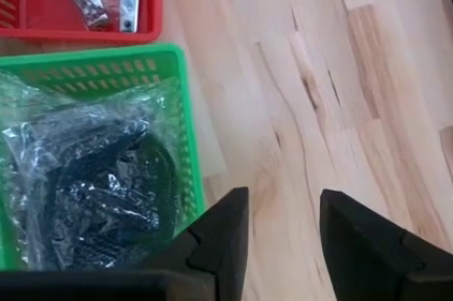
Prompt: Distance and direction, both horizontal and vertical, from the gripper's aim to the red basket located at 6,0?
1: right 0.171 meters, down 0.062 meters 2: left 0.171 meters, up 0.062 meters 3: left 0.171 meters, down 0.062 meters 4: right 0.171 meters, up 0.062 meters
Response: 2

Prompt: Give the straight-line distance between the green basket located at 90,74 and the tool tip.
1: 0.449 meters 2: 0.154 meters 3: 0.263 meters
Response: 2

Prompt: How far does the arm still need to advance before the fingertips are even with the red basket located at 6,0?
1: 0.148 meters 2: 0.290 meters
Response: 1

